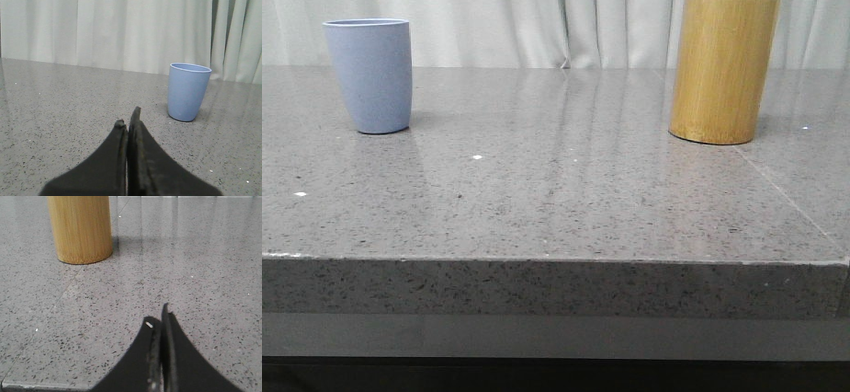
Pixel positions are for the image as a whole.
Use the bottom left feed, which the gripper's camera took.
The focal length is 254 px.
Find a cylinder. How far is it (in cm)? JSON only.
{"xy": [79, 210], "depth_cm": 32.1}
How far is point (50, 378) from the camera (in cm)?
18.8
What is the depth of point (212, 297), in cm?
27.9
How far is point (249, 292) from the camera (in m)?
0.29
